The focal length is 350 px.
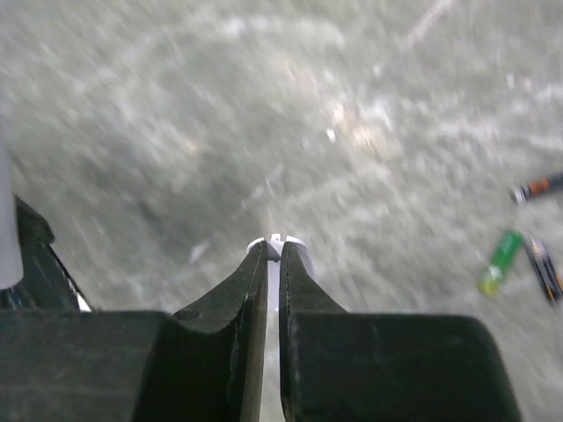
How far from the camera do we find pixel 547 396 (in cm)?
21.4

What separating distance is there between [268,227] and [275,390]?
8.03 inches

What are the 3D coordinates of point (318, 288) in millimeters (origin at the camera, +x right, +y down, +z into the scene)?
(8, 22, 94)

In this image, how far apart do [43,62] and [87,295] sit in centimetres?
22.9

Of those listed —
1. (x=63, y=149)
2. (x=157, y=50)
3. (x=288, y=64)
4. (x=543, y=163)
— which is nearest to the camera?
(x=543, y=163)

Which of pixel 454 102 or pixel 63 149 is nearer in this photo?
pixel 454 102

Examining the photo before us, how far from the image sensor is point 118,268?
0.30 m

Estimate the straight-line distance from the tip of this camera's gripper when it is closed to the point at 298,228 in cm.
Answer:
11.1

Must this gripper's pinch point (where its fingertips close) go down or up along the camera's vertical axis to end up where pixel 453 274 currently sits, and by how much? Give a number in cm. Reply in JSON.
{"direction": "down", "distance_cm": 2.6}

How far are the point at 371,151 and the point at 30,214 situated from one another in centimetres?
20.5

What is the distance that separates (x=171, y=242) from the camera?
0.29 m

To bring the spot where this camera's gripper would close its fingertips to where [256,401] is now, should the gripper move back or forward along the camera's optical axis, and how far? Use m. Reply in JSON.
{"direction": "back", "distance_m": 0.063}

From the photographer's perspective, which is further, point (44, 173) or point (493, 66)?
point (44, 173)

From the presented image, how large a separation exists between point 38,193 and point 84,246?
0.08 metres

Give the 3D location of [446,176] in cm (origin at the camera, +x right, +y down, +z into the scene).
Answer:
(10.7, -2.2, 23.3)

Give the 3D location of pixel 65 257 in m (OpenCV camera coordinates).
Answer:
(-0.207, 0.045, 0.319)

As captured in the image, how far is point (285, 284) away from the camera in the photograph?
0.10 metres

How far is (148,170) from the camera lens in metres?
0.30

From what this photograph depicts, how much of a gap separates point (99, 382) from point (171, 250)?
0.27 m

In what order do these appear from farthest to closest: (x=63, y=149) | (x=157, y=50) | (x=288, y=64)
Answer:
(x=63, y=149), (x=157, y=50), (x=288, y=64)

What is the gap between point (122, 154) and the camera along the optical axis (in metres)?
0.30

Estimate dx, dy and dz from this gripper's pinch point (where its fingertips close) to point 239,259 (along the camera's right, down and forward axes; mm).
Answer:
(-33, 21, 123)

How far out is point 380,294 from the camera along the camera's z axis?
0.797 feet

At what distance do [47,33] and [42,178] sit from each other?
5.51 inches

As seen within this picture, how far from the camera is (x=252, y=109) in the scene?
0.893ft

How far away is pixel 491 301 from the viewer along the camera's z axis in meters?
0.22

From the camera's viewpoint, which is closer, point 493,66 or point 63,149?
point 493,66
